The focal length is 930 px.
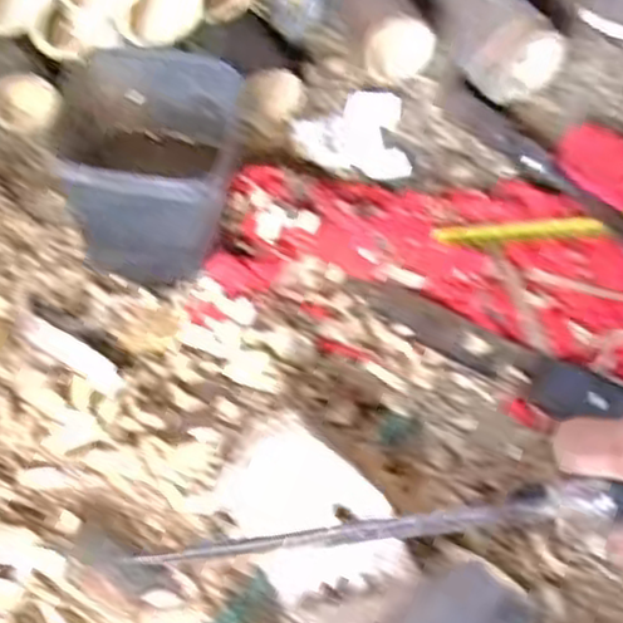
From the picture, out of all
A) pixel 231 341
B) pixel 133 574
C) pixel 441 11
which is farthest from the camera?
pixel 441 11

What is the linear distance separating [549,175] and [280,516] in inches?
13.29

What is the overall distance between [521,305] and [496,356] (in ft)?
0.152

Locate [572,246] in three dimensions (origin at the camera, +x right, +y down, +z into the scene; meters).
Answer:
(0.180, -0.045, 0.659)

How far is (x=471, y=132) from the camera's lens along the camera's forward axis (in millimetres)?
738

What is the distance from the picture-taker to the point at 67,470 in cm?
56.4

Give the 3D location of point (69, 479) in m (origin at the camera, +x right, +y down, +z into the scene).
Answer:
(-0.149, 0.104, 0.561)

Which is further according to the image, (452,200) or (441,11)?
(441,11)

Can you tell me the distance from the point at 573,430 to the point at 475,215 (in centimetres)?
31.2

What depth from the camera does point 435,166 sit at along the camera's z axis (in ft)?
2.364

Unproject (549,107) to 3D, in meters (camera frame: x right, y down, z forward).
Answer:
(0.189, -0.163, 0.757)

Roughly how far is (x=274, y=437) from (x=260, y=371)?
9.1 centimetres

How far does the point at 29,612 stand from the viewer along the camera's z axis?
0.513 meters

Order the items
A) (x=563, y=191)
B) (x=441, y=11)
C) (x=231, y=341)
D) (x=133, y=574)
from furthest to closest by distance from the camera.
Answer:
(x=441, y=11) > (x=563, y=191) > (x=231, y=341) > (x=133, y=574)

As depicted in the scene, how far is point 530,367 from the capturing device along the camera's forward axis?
61.0 centimetres

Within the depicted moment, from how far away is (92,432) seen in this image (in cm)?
56.5

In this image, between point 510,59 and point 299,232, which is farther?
point 510,59

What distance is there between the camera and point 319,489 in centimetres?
51.6

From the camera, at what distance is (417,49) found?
2.235 feet

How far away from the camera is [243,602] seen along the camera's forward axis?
1.710ft

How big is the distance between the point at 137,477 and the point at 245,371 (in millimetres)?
98

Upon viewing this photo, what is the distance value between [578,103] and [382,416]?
0.333m

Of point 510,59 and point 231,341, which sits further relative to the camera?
point 510,59
